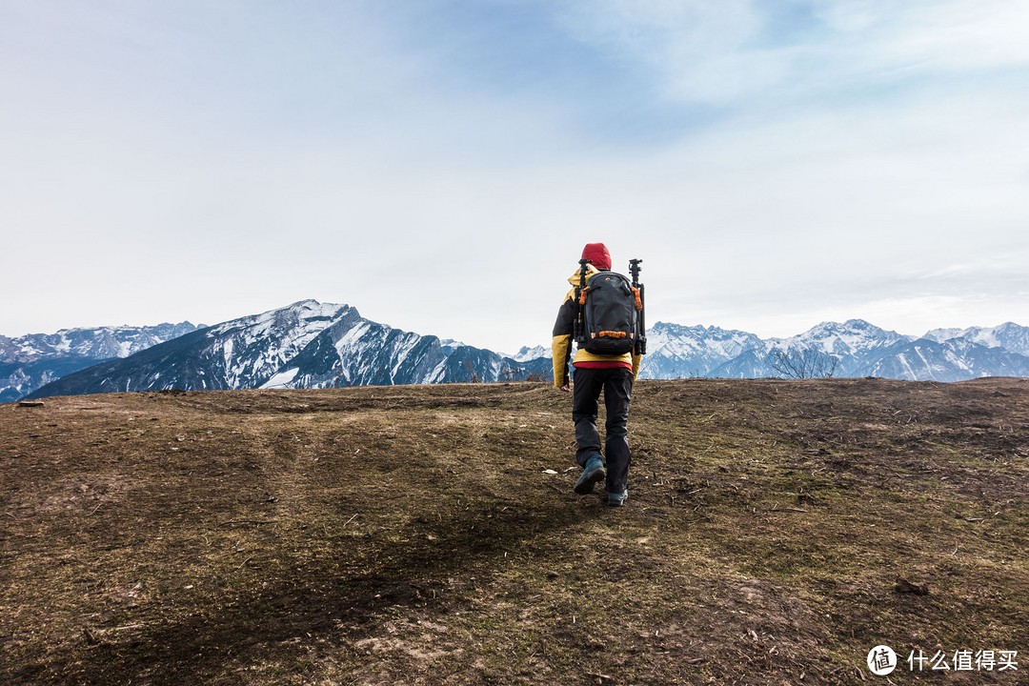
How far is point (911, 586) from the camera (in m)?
4.160
